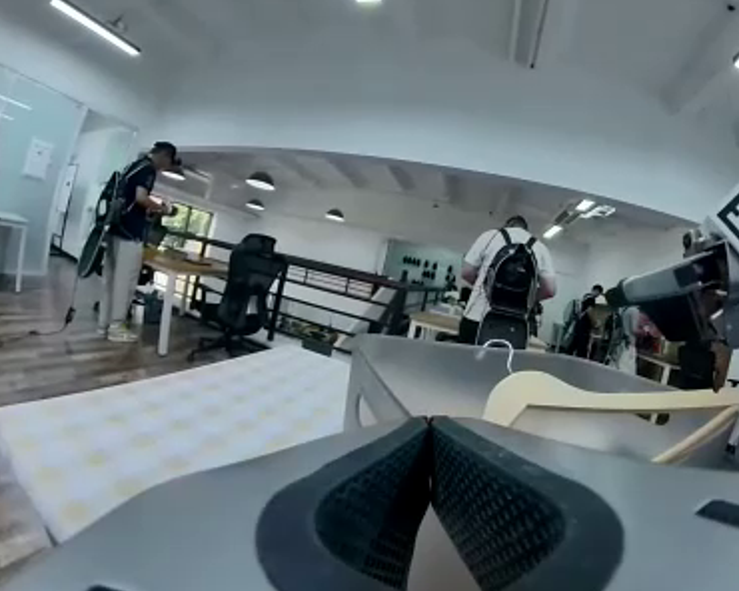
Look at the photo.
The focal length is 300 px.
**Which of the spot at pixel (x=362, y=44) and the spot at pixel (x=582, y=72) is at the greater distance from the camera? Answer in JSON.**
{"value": "spot at pixel (x=362, y=44)"}

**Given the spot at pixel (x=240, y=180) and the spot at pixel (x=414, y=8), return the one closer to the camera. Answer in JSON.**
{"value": "spot at pixel (x=414, y=8)"}

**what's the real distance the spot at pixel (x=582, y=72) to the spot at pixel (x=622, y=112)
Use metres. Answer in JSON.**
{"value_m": 0.65}

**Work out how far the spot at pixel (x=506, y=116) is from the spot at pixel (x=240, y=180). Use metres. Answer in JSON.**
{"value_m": 5.38}

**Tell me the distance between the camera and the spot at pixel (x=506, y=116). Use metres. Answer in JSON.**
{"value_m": 2.74}

